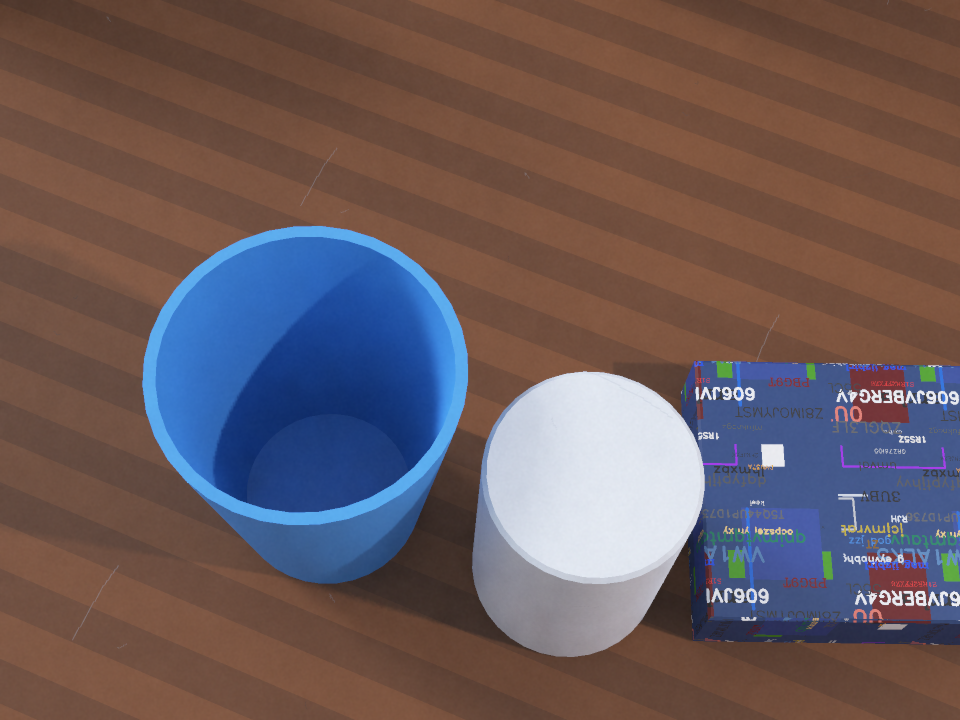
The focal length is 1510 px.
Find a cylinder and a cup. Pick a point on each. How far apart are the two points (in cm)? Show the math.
Cylinder: pixel (582, 510), depth ≈ 36.2 cm
Cup: pixel (309, 394), depth ≈ 44.2 cm
Difference across the image ≈ 7.9 cm
Depth difference = 44.2 - 36.2 = 8.0 cm
Distance = √(difference across the image² + depth difference²) = √(7.9² + 8.0²) = 11.2 cm
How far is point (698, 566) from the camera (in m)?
0.426
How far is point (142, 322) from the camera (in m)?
0.468
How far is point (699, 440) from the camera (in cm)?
43.0
